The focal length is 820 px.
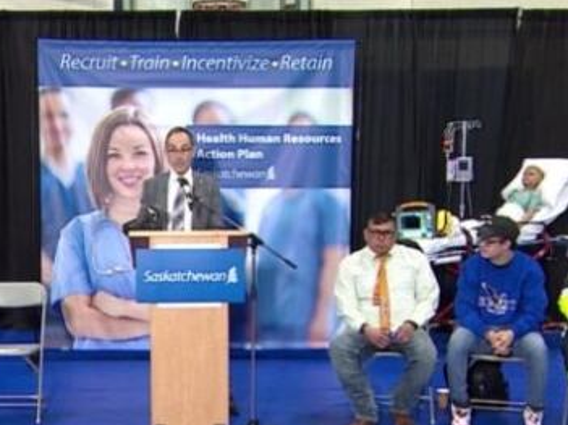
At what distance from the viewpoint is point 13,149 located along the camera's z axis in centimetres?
684

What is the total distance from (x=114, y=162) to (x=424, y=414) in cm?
287

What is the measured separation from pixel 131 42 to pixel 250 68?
0.89 meters

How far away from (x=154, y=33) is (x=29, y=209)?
182 centimetres

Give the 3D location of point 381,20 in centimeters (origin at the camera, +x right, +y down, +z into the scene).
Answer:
(79, -160, 711)

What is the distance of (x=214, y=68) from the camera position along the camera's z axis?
20.1ft

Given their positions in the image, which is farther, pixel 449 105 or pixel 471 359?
pixel 449 105

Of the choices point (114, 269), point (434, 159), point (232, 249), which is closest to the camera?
point (232, 249)

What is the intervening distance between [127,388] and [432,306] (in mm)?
2027

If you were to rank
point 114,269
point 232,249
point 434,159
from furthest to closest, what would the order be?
1. point 434,159
2. point 114,269
3. point 232,249

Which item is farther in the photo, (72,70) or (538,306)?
(72,70)

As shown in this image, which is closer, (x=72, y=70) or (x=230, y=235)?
(x=230, y=235)

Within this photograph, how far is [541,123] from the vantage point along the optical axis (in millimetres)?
7360

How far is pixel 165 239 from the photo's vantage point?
4184mm

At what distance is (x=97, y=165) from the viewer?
6.07 m

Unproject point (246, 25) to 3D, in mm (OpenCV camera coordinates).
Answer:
(-319, -1545, 6908)

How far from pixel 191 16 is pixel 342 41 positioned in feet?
4.54

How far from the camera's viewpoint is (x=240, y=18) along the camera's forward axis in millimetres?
6870

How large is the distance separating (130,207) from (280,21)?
2086mm

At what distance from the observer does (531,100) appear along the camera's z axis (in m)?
7.33

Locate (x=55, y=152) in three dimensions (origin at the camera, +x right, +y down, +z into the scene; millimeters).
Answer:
(-1703, -450, 6033)

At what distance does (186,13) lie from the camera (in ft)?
22.3

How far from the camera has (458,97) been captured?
283 inches
